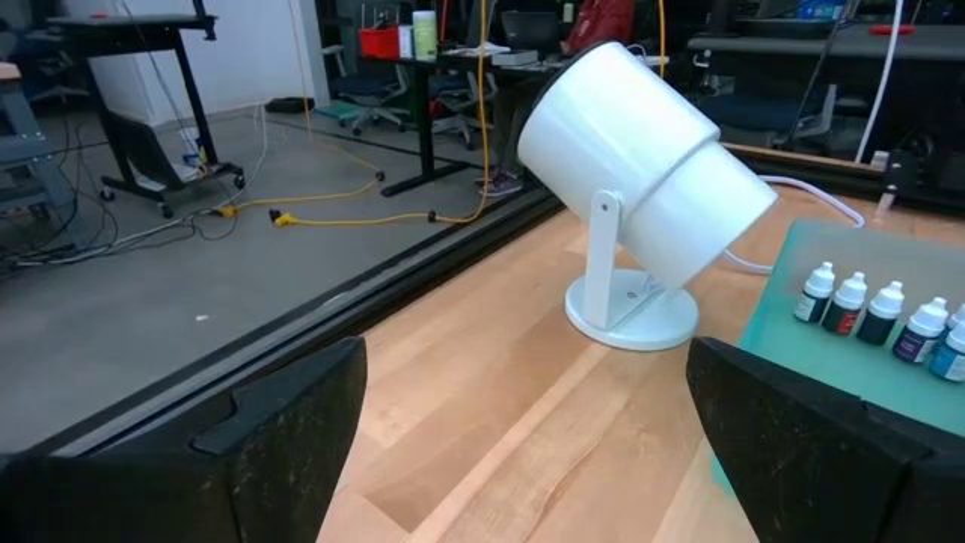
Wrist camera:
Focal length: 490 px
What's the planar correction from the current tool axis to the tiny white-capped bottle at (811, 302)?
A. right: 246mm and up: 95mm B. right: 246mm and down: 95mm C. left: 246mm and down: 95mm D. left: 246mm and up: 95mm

B

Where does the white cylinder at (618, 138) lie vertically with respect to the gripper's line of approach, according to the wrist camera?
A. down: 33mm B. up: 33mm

B

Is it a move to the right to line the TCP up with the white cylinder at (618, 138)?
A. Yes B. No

A

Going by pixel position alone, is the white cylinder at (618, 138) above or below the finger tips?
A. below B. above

B

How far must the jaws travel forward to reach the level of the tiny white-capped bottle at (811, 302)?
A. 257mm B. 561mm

A

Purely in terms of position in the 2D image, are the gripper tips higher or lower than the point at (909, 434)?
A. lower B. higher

B

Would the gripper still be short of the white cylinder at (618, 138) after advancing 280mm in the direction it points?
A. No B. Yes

A

